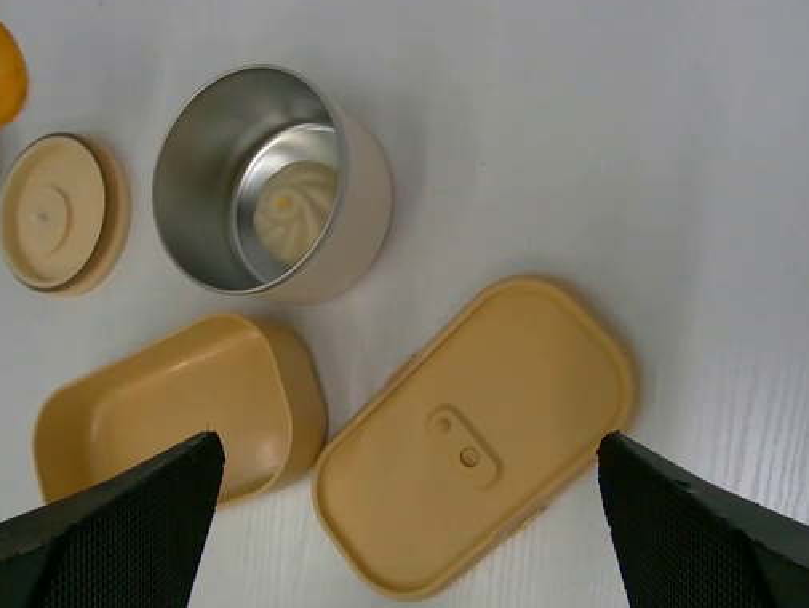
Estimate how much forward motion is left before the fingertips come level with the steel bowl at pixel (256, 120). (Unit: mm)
Roughly 247 mm ahead of the tips.

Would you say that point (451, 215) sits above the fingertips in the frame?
Yes.

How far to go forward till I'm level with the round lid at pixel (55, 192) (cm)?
The round lid at pixel (55, 192): 28.6 cm.

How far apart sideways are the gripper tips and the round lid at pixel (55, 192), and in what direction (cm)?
Looks like 25.1 cm left.

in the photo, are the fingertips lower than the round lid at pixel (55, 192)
Yes.

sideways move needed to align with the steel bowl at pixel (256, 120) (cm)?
Maybe 8.8 cm left.

